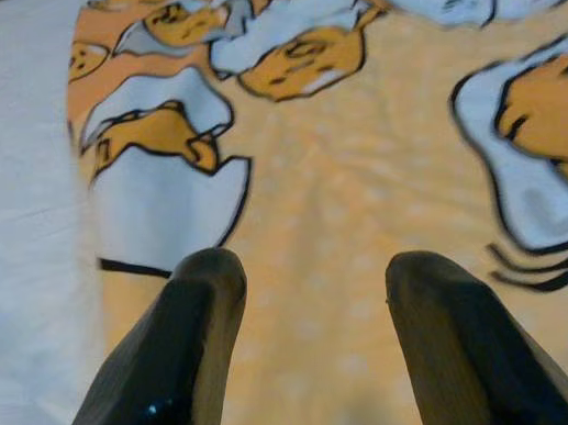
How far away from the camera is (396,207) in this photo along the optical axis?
0.834 feet

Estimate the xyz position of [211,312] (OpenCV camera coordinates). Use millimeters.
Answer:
(-12, 16, 71)

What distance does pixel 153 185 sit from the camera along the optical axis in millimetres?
317

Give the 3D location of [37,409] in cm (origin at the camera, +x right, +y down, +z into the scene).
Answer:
(-12.0, 9.6, 21.1)

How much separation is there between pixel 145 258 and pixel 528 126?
255 millimetres

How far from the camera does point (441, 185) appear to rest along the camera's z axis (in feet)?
0.855

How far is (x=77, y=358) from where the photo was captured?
0.228m

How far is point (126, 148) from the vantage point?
1.140ft

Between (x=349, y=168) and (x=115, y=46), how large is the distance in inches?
13.50

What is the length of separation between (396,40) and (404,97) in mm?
98

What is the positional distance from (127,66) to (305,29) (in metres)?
0.183

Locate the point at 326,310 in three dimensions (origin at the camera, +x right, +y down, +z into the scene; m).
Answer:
(0.020, 0.046, 0.209)

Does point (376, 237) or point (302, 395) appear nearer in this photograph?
point (302, 395)

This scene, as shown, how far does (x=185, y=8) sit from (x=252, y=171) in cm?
35.3

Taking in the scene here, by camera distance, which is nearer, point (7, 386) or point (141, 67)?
point (7, 386)

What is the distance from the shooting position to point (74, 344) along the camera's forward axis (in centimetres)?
23.5

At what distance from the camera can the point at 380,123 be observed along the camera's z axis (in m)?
0.316

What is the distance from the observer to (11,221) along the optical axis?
1.065 feet

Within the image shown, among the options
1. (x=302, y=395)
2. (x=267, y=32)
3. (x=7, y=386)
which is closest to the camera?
(x=302, y=395)

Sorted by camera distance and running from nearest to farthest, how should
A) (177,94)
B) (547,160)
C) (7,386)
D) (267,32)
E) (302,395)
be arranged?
(302,395), (7,386), (547,160), (177,94), (267,32)

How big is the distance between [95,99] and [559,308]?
0.405 m

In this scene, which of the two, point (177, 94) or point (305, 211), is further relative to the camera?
point (177, 94)

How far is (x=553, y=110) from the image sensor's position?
29.1 centimetres
